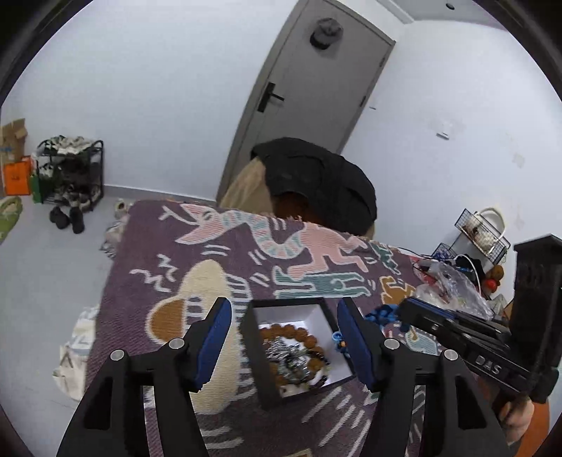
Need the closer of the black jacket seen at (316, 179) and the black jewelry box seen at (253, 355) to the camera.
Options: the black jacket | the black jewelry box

the black jewelry box

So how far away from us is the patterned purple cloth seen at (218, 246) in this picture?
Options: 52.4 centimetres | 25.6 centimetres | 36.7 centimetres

36.7 centimetres

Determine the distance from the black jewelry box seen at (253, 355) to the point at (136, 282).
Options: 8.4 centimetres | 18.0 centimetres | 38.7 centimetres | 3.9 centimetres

18.0 centimetres

